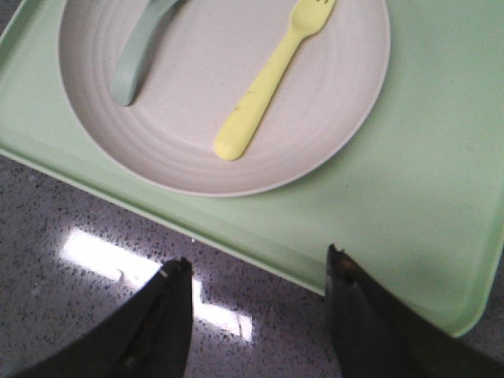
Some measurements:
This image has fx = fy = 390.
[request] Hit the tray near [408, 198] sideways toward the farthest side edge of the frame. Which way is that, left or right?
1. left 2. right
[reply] 1.
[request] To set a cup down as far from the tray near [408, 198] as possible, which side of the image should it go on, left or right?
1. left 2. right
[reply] 1.
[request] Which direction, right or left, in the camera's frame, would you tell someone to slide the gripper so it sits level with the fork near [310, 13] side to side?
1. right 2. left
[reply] 1.
